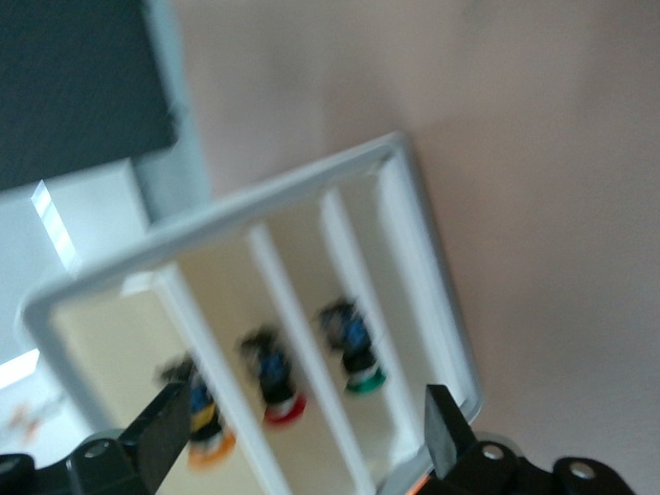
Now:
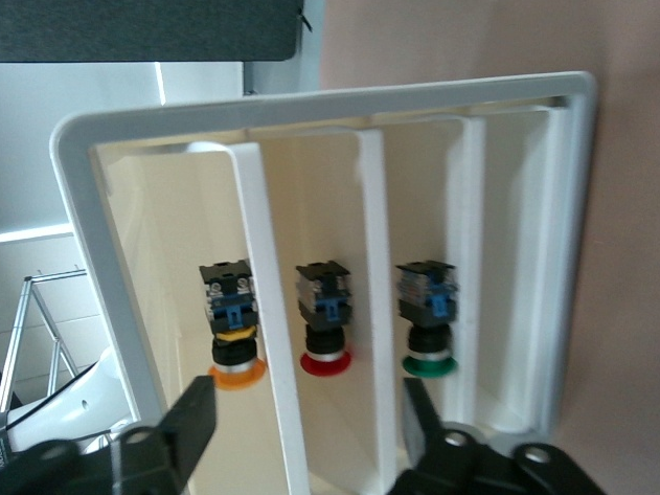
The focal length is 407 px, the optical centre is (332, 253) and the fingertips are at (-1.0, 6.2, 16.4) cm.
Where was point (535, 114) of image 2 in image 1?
[369, 177]
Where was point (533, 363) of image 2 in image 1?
[444, 345]
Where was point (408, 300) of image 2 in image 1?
[333, 336]
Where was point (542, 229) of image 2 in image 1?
[410, 247]
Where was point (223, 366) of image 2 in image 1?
[198, 447]
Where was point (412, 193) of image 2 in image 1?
[306, 253]
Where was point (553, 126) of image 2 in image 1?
[387, 178]
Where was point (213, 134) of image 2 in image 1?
[139, 266]
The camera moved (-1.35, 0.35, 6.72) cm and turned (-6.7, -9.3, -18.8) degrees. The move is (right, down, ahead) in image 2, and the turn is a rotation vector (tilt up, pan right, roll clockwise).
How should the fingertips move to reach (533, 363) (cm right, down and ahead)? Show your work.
Match in image 1: (444, 345)
Lens distortion: small
With the camera's turn undone = (444, 345) rotated by (6.7, 9.3, 18.8) degrees = (484, 343)
Shift in x = 484 - 533 = -49 px
Pixels from centre = 484 - 332 = 152 px
Depth = (focal length * move right - pixels from centre * move ahead) / shift = (407 * (-1.35) - 152 * 6.72) / (-49) = (-549.45 - 1021.44) / (-49) = -1570.89 / (-49) = 32.1 cm
Right of the camera ≈ 16.1 cm
Down from the camera ≈ 8.7 cm
Offset = (right, down, depth) - fingertips = (16.1, 8.7, 32.1) - (-1.0, 6.2, 16.4) = (17.1, 2.5, 15.7) cm
If I closed now, would that point be between the fingertips? no
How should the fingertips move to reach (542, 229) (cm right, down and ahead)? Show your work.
Match in image 1: (410, 247)
Lens distortion: small
With the camera's turn undone = (410, 247) rotated by (6.7, 9.3, 18.8) degrees = (486, 237)
Shift in x = 486 - 542 = -56 px
Pixels from centre = 486 - 332 = 154 px
Depth = (focal length * move right - pixels from centre * move ahead) / shift = (407 * (-1.35) - 154 * 6.72) / (-56) = (-549.45 - 1034.88) / (-56) = -1584.33 / (-56) = 28.3 cm
Right of the camera ≈ 14.8 cm
Down from the camera ≈ -1.7 cm
Offset = (right, down, depth) - fingertips = (14.8, -1.7, 28.3) - (-1.0, 6.2, 16.4) = (15.8, -7.9, 11.9) cm
If I closed now, would that point be between the fingertips? no
